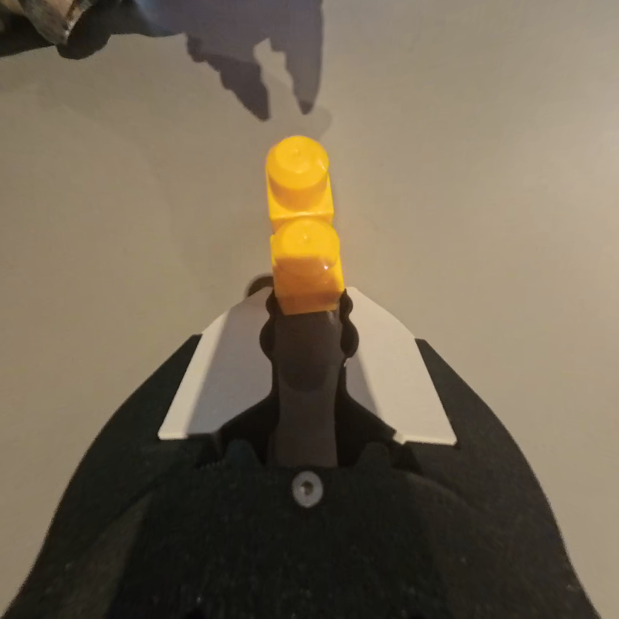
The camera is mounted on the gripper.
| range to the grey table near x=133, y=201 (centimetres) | 16.8 |
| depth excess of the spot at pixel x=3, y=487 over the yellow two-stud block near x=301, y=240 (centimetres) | 3.0 |
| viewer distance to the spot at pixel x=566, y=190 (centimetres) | 17.1 |
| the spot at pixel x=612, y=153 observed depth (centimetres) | 17.8 |
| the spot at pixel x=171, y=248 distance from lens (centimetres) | 16.0 |
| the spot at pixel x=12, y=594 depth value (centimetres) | 11.9 |
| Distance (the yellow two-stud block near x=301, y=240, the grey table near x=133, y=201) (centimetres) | 13.7 |
